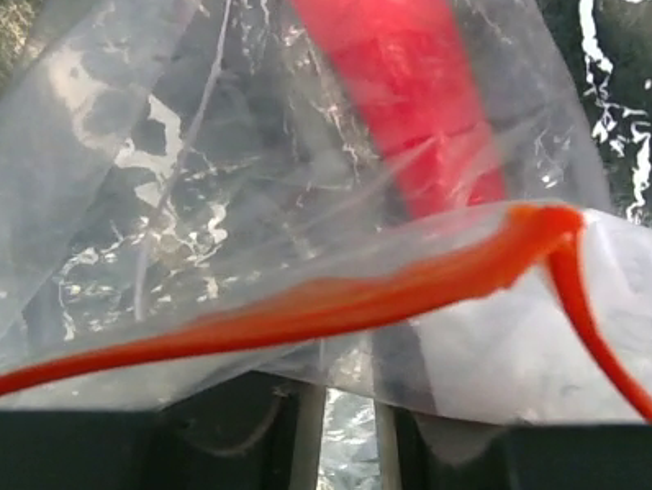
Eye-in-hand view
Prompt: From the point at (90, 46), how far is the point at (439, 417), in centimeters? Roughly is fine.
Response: Around 13 centimeters.

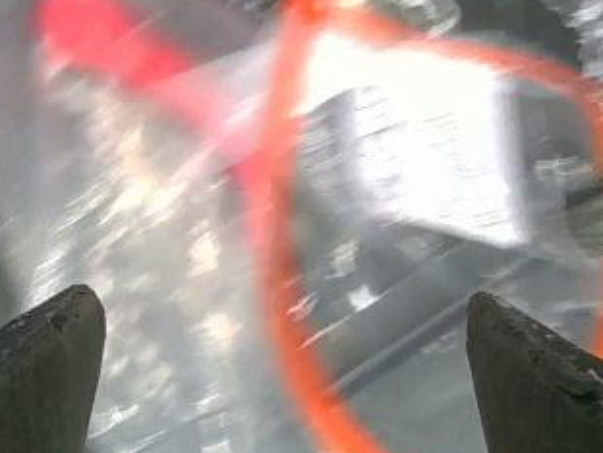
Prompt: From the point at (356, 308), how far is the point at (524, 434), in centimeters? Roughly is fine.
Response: Around 31 centimeters.

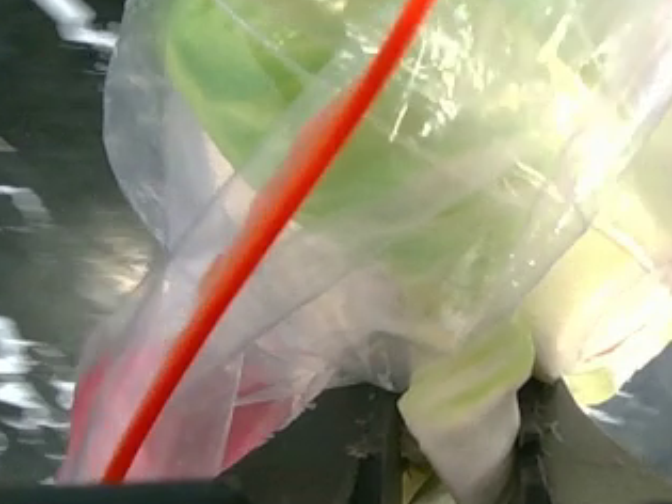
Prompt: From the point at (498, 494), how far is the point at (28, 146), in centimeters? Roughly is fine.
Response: Around 19 centimeters.

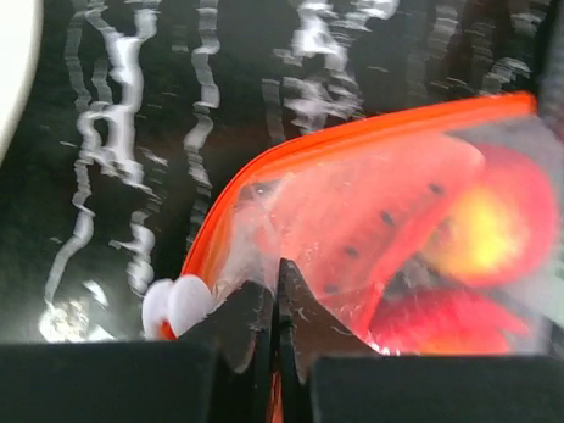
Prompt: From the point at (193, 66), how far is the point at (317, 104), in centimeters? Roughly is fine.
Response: Around 7 centimeters.

